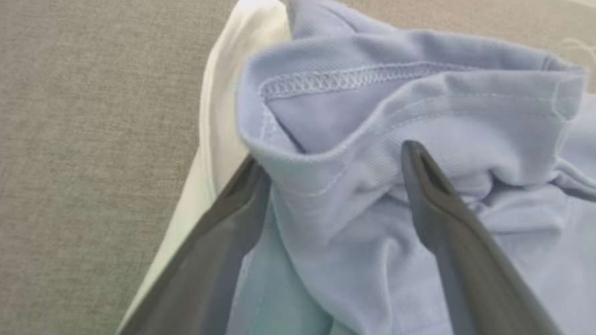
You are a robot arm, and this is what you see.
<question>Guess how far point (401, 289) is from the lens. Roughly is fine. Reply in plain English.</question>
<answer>The distance between the lens and point (401, 289) is 0.13 metres.</answer>
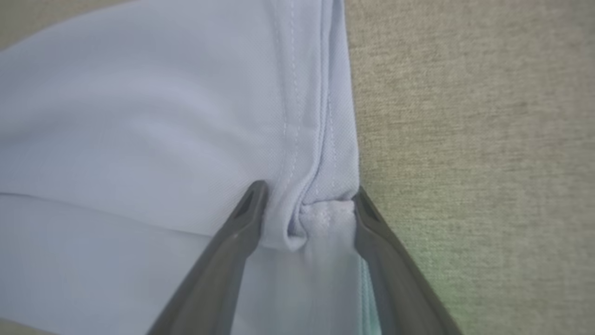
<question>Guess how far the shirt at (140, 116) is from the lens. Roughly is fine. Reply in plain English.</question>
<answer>The distance between the lens and the shirt at (140, 116) is 0.12 metres.</answer>
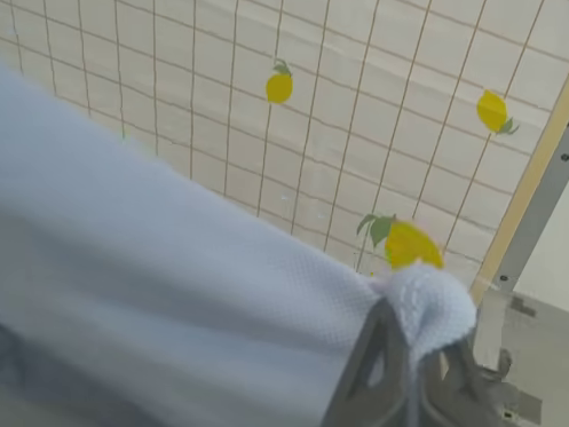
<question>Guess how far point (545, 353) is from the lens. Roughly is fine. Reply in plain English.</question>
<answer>The distance between the lens and point (545, 353) is 0.86 metres.</answer>
